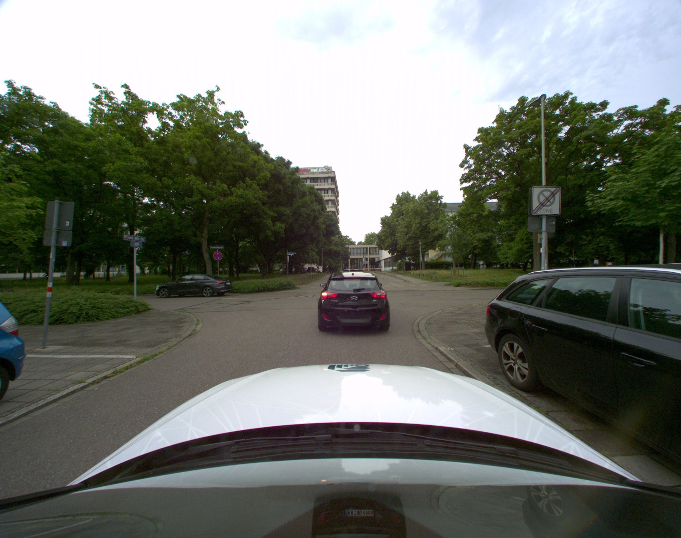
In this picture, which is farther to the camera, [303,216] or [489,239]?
[489,239]

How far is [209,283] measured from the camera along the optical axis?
49.7 feet

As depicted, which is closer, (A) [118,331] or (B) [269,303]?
(A) [118,331]

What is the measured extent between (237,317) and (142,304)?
15.2ft

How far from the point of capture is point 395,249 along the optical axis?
48603mm

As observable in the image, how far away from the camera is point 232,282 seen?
15.5 metres

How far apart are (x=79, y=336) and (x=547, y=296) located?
9.53m

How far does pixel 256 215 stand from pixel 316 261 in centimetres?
2771

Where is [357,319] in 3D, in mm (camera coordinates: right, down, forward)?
(273, 1165, 5736)

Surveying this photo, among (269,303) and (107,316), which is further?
(269,303)

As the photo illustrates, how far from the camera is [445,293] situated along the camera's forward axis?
14.6m

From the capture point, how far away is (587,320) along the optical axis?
7.16 feet

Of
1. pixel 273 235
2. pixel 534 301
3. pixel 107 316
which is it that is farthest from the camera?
pixel 273 235

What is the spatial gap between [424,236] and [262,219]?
77.7 feet

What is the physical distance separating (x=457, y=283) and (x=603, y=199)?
10.4 m

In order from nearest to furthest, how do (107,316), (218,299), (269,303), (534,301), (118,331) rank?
1. (534,301)
2. (118,331)
3. (107,316)
4. (269,303)
5. (218,299)

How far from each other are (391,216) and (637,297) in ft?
144

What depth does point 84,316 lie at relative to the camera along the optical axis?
7974mm

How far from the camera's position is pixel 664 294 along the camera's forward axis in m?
1.99

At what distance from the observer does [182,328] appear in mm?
7197

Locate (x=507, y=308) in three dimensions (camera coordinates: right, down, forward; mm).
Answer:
(2058, 510, 3236)

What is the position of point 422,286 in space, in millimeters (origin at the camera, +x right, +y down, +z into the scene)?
(6079, 1445, 20054)

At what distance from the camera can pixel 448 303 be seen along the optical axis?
1075 cm
